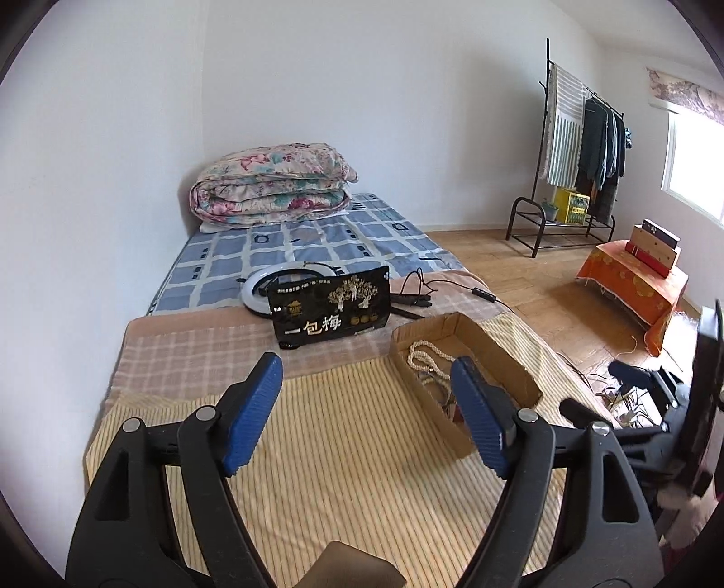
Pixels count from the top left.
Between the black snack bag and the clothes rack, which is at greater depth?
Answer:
The clothes rack
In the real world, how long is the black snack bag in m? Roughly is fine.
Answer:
Approx. 0.2 m
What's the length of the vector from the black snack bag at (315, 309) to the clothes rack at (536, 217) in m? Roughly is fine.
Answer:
Approx. 2.0 m
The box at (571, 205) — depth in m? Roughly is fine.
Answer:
Approx. 1.7 m
